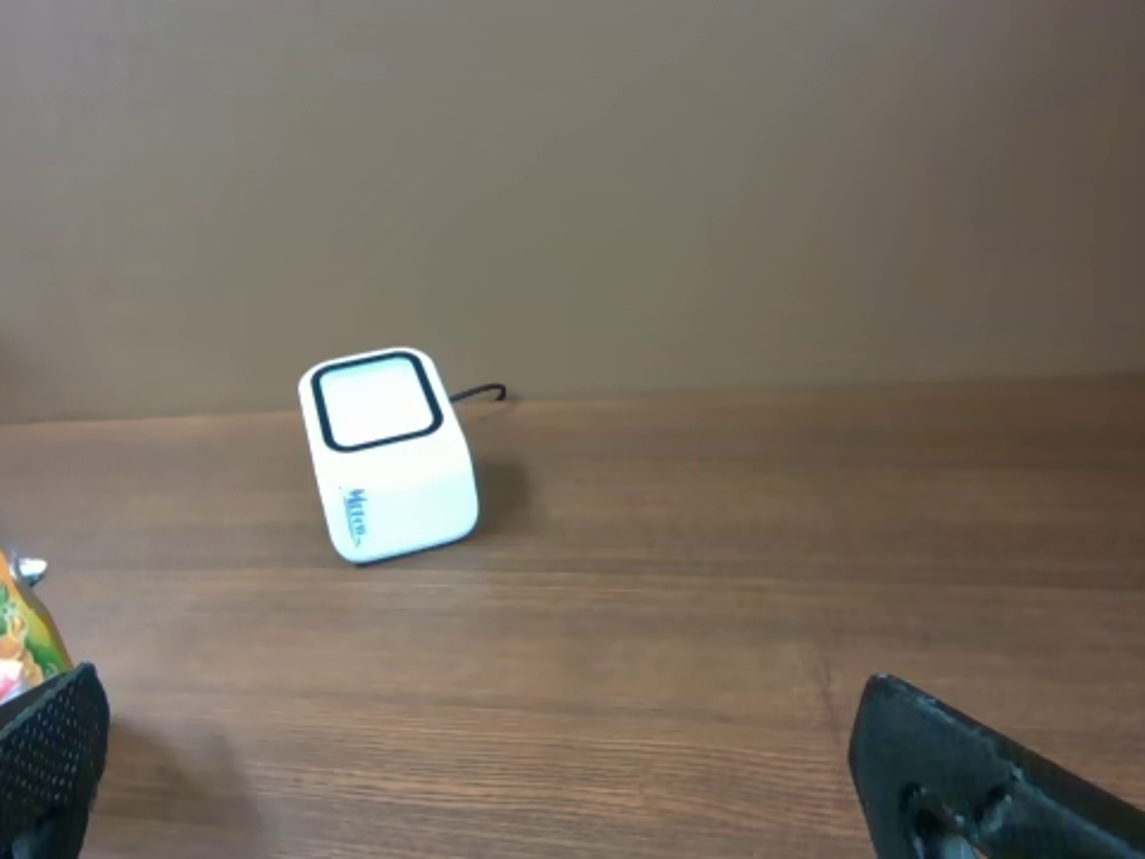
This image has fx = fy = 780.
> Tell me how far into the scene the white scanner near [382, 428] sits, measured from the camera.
Estimated at 46.0 cm.
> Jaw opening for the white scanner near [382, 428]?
It measures about 8.6 cm.
